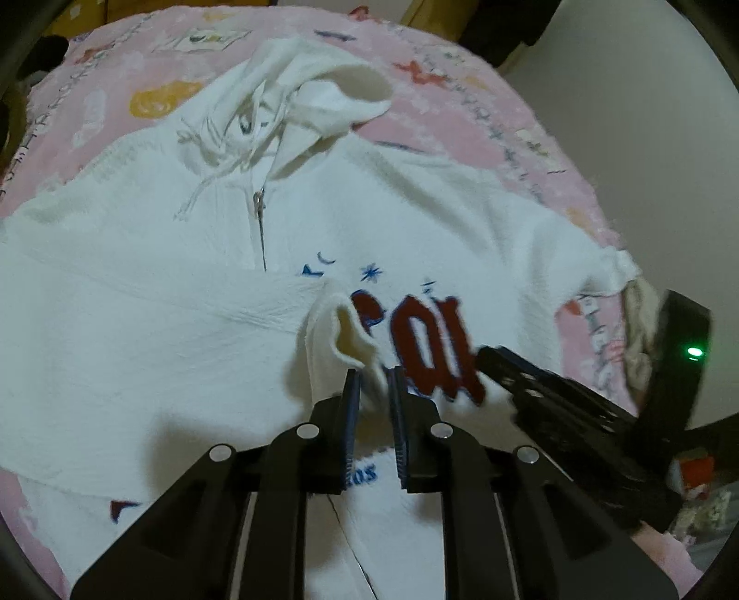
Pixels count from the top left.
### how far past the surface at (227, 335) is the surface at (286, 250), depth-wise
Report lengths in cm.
About 4.1 centimeters.

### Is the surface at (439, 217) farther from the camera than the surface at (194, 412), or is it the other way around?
The surface at (439, 217).

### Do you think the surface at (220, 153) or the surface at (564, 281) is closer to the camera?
The surface at (220, 153).

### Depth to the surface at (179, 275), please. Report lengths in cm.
About 17.3 centimeters.

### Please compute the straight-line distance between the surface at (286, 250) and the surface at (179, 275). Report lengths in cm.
About 8.8 centimeters.

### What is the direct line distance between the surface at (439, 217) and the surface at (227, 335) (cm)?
About 24.2 centimeters.

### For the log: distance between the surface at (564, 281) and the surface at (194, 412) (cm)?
About 46.8 centimeters.

